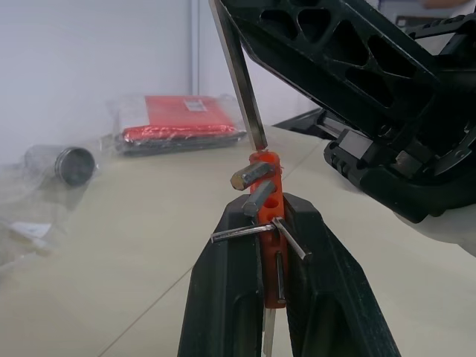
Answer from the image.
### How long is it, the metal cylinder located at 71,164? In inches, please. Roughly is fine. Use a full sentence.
The physical length of the metal cylinder located at 71,164 comes to roughly 4 in.

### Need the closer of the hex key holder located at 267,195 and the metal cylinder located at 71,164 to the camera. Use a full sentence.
From the camera's viewpoint, the closer of the hex key holder located at 267,195 and the metal cylinder located at 71,164 is the hex key holder.

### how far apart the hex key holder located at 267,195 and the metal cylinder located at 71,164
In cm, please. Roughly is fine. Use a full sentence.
distance from the hex key holder located at 267,195 to the metal cylinder located at 71,164 is roughly 41 cm

